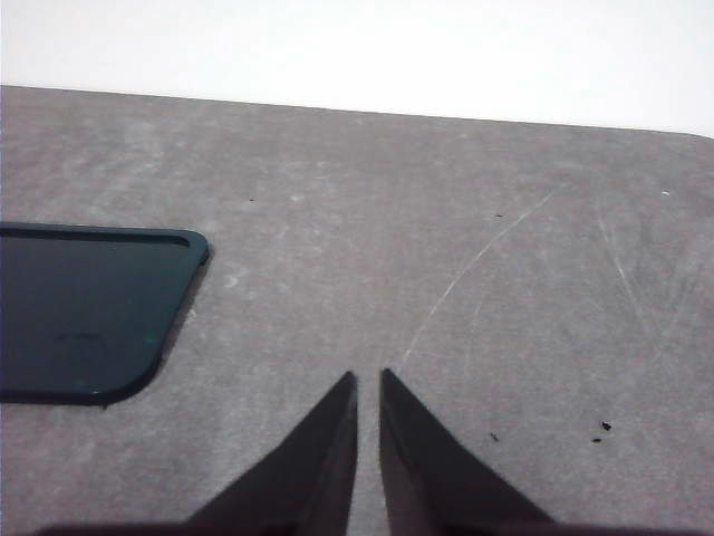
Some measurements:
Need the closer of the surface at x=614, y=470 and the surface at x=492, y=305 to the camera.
surface at x=614, y=470
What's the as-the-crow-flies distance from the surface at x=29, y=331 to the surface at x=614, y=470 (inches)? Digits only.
12.6
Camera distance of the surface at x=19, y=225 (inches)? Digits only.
14.8
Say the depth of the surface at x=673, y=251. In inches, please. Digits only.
16.8
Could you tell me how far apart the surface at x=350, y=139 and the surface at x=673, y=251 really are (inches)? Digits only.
14.0
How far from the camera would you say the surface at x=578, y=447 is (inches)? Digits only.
9.9
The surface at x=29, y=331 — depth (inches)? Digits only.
11.3
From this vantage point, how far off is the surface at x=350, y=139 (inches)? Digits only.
23.6
